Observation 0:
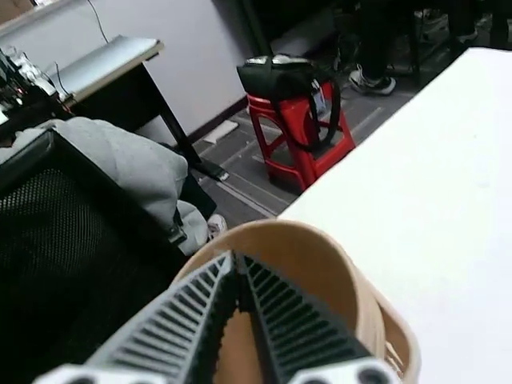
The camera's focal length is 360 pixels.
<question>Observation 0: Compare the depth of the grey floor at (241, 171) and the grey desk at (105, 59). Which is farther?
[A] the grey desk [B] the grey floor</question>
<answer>B</answer>
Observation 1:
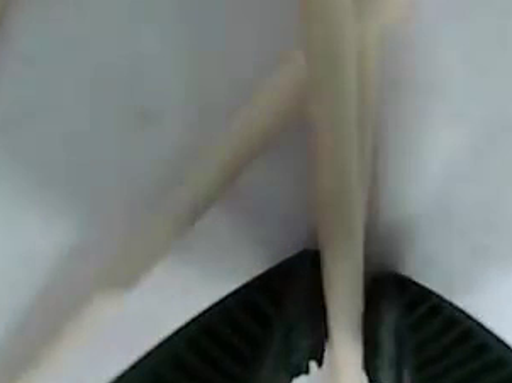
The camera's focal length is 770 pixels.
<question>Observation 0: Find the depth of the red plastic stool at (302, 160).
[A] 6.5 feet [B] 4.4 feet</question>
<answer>B</answer>
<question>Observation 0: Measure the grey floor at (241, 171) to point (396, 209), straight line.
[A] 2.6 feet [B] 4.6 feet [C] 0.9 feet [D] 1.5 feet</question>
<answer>B</answer>
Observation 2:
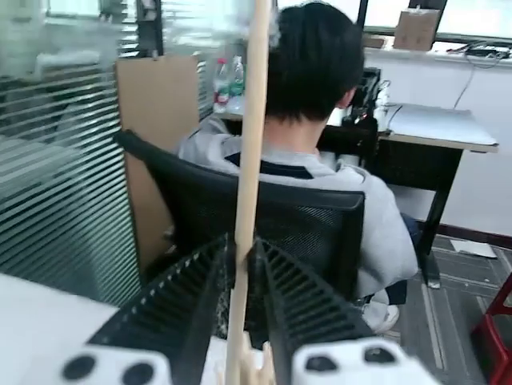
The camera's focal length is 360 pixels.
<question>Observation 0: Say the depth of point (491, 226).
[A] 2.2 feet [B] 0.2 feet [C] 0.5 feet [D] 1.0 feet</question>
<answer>D</answer>
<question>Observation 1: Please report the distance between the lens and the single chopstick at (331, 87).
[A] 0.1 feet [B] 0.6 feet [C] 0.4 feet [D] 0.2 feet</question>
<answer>C</answer>
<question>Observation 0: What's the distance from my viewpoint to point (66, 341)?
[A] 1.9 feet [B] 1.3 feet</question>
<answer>A</answer>
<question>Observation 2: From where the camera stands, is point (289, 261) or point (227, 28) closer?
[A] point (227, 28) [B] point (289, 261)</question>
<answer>B</answer>
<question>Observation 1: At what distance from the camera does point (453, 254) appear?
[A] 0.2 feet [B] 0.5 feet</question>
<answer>B</answer>
